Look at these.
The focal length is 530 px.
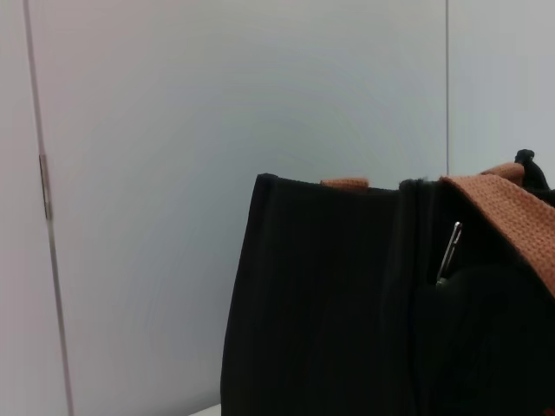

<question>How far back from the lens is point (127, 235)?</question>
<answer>38.8 cm</answer>
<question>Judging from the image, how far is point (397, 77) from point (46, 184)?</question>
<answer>34.1 cm</answer>
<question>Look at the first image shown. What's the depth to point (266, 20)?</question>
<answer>43.3 cm</answer>
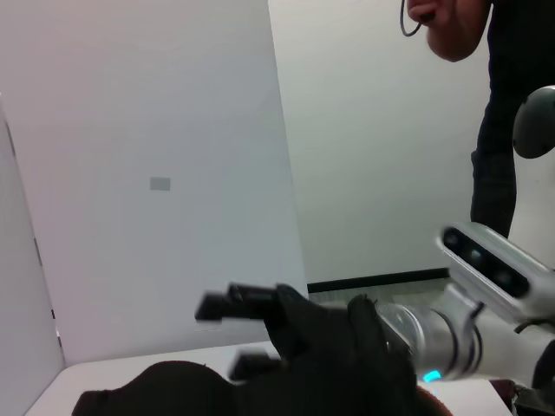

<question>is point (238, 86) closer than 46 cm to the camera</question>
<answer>nope</answer>
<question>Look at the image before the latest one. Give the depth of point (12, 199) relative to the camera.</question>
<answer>34.3 cm</answer>
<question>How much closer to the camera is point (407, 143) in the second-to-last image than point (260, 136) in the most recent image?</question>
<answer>24.4 cm</answer>
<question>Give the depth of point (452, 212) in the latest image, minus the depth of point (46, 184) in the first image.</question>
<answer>225.4 cm</answer>
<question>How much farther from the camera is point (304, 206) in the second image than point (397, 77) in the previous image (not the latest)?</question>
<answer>202.8 cm</answer>
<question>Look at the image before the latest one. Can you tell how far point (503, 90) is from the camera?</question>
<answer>61.9 cm</answer>
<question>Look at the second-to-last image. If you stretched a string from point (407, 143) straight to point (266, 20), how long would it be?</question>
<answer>19.8 cm</answer>
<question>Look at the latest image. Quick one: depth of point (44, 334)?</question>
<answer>78.6 cm</answer>
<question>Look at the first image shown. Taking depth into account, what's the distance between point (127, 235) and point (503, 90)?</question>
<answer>46.7 cm</answer>
